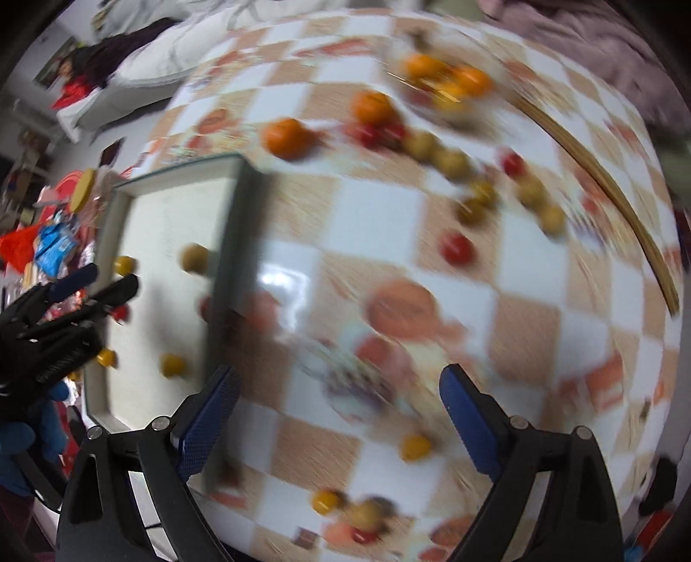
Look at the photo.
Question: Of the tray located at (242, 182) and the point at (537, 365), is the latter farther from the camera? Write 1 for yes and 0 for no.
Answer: 0

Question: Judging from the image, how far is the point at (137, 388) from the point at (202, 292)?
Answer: 14.0 centimetres

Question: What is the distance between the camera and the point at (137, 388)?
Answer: 21.0 centimetres

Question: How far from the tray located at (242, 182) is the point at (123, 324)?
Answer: 20.6 centimetres

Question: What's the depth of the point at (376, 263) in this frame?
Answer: 18.6 centimetres

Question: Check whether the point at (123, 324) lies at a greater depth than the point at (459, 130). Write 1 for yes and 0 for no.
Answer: 1

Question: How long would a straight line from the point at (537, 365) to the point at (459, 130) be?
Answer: 20.6 centimetres

